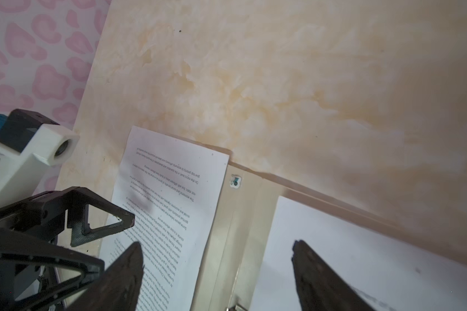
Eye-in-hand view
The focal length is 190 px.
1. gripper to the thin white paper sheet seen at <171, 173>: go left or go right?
left
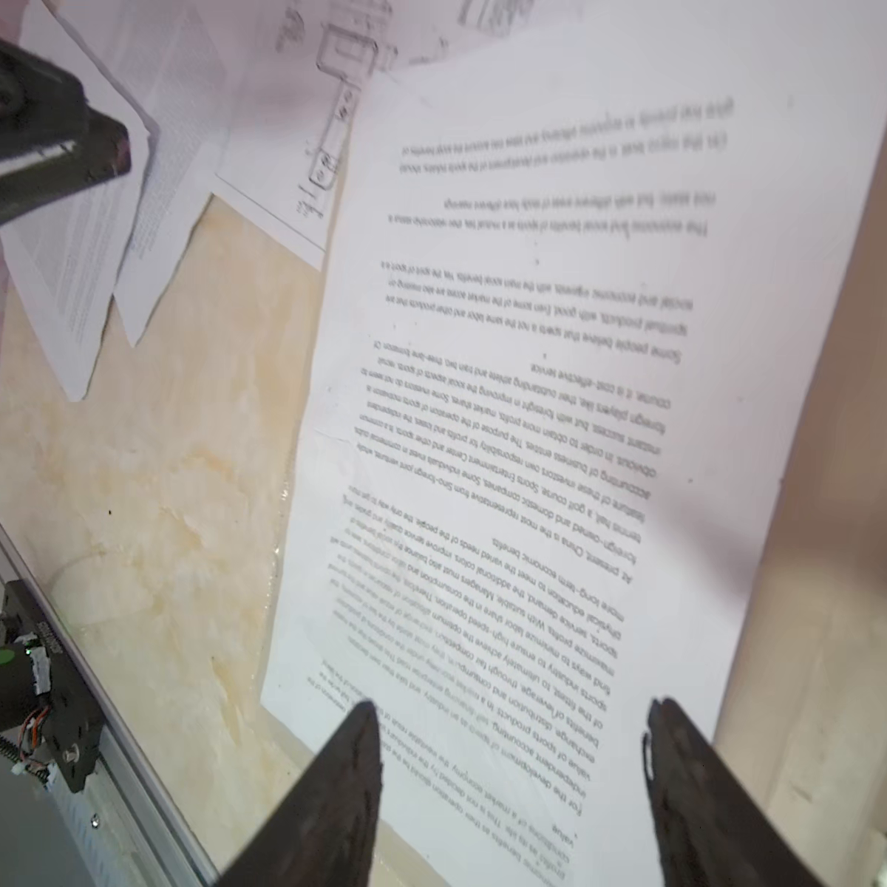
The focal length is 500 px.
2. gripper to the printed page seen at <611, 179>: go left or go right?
right
